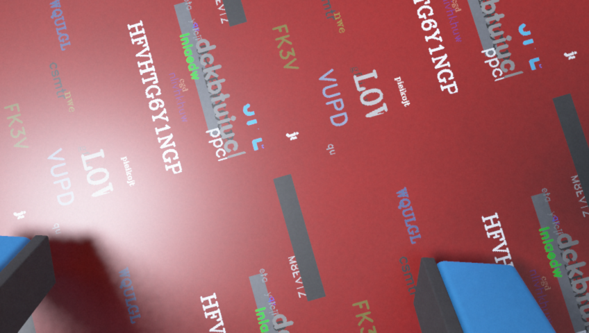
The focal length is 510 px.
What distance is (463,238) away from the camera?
0.092 meters

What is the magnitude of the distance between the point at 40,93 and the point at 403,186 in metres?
0.070

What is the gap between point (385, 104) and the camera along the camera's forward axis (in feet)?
0.308

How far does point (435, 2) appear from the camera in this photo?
0.095 metres

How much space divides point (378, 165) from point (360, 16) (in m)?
0.028

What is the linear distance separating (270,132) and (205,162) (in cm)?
1.3

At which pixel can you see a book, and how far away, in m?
(292,157), 0.094 m

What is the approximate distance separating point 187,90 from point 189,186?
0.018m

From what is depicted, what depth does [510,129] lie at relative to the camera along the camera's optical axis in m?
0.093

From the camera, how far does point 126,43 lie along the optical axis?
3.81 inches

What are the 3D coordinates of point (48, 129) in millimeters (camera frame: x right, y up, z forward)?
(-46, 7, 96)

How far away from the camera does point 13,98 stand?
9.7cm

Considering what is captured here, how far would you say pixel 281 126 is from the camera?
94 millimetres

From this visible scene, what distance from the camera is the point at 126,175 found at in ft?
0.311

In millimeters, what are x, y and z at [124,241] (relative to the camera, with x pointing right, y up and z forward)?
(-31, -14, 94)
